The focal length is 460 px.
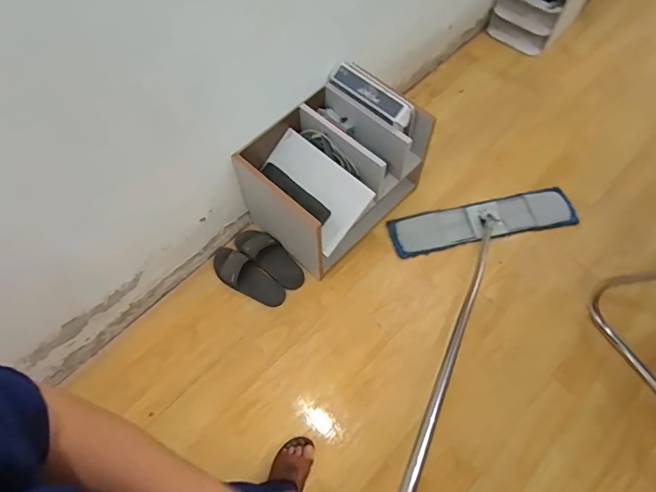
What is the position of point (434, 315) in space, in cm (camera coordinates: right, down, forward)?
(32.0, 20.7, 139.1)

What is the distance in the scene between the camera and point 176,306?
1410mm

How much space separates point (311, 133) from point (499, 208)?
0.67 meters

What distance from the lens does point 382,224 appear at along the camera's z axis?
1.51 m

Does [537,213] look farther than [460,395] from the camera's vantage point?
Yes

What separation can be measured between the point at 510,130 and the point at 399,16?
0.58 meters

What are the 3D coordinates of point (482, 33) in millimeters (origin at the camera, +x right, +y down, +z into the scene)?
(659, -904, 1947)

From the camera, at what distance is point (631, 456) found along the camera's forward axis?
1.22 metres

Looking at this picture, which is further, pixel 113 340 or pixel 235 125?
pixel 113 340

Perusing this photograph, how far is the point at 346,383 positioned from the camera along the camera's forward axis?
1.29m

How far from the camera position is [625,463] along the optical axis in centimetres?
120.9

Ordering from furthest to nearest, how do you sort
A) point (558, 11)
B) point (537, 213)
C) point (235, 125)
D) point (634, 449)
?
point (558, 11)
point (537, 213)
point (634, 449)
point (235, 125)

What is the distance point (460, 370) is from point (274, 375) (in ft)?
1.71

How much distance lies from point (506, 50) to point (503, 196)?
722 millimetres

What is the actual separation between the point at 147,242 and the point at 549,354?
1.15m

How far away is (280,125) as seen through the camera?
4.277ft

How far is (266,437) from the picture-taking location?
1.22 meters

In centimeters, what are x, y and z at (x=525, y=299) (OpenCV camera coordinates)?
(60.1, 16.2, 141.2)

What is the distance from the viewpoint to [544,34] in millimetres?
1827

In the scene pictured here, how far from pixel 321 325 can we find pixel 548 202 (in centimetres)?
84.4

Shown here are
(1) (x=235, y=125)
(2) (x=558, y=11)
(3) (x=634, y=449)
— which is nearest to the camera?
(1) (x=235, y=125)

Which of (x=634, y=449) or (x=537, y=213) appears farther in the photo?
(x=537, y=213)

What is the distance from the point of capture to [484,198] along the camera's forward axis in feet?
5.28
